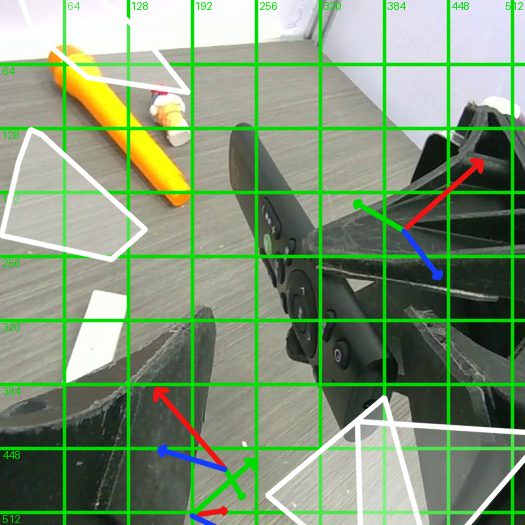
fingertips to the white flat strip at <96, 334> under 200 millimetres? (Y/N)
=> N
